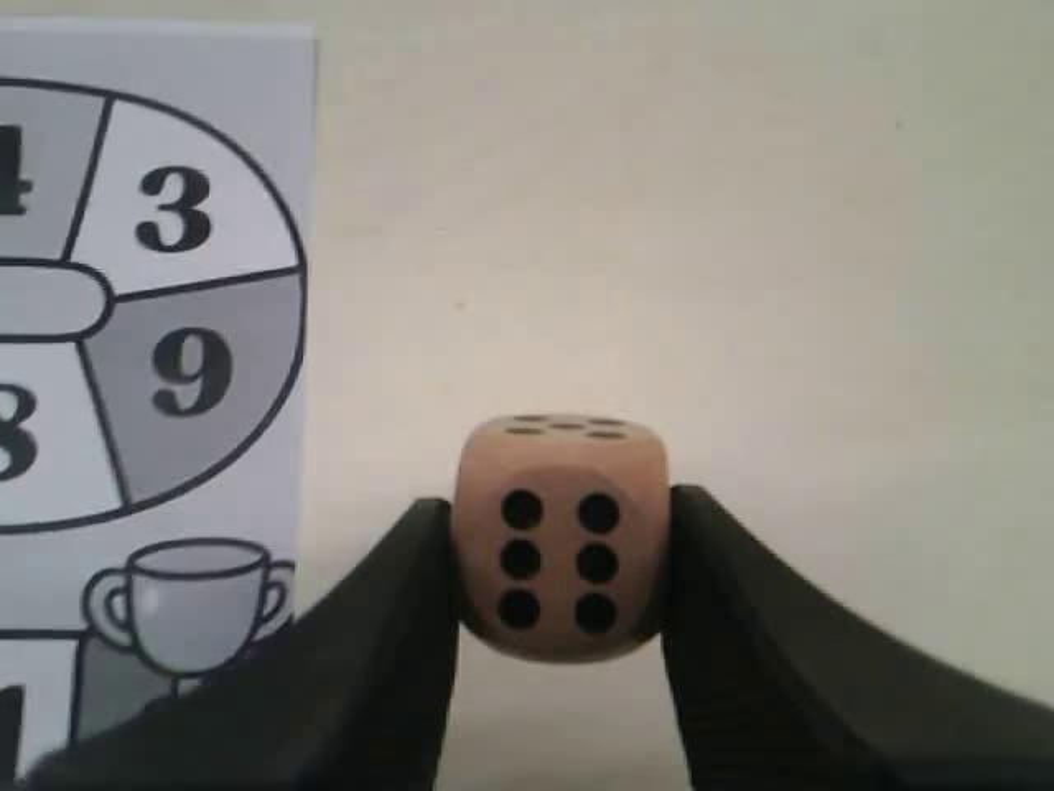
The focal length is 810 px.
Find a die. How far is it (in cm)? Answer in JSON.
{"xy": [562, 495], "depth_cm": 10.6}
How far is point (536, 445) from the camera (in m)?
0.109
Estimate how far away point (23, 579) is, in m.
0.195
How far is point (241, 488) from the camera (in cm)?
20.4
